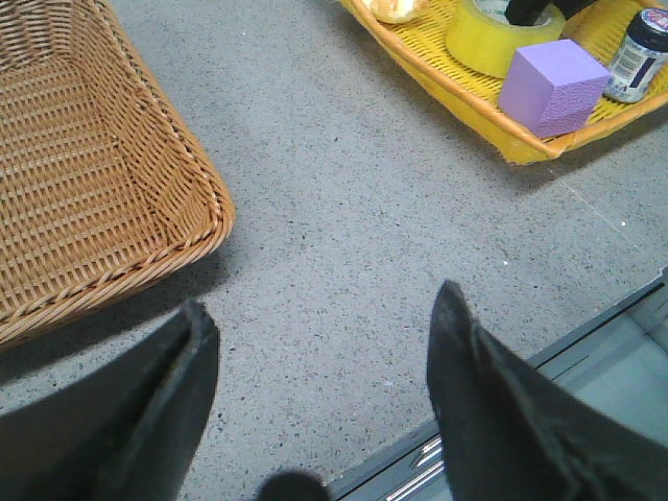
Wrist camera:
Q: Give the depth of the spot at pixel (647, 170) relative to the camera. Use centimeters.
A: 47.1 centimeters
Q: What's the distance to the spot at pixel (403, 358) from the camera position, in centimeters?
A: 33.6 centimeters
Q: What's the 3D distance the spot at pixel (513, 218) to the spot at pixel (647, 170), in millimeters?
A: 155 millimeters
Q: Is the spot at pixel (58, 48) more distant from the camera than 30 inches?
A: no
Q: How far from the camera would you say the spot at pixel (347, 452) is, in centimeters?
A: 29.7 centimeters
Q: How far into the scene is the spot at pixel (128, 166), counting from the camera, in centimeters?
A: 40.1 centimeters
